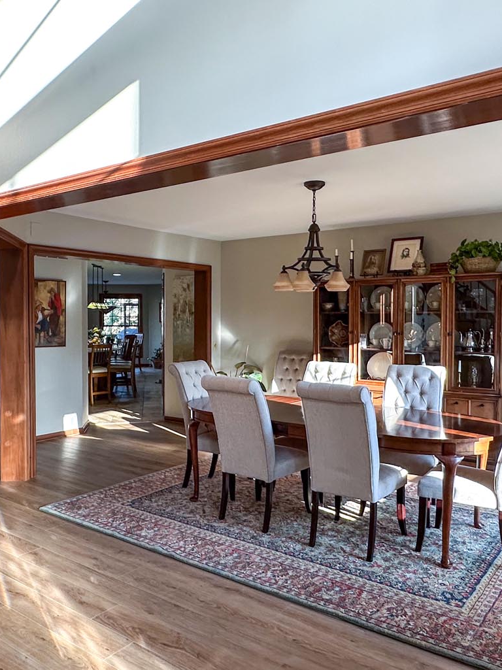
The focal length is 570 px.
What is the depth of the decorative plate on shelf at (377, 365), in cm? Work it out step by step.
Endpoints: (379, 351), (379, 380)
True span ≈ 28.5 cm
Span in pixels = 380 - 351 = 29 px
Distance from the camera = focal length · true span / span in pixels = 570 · 28.5 / 29 = 560.2 cm
